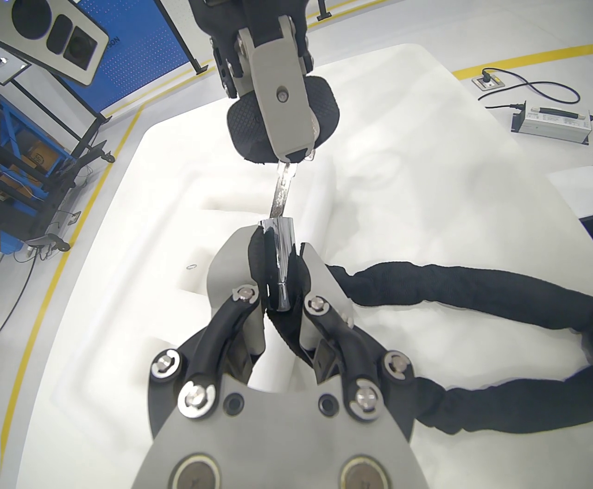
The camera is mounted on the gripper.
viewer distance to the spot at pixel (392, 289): 175 mm
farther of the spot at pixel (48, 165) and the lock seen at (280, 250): The spot at pixel (48, 165)
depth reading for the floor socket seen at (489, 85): 1056 mm
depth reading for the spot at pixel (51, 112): 2241 mm
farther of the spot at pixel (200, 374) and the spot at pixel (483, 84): The spot at pixel (483, 84)
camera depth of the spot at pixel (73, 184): 2108 mm
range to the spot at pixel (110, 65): 2320 mm
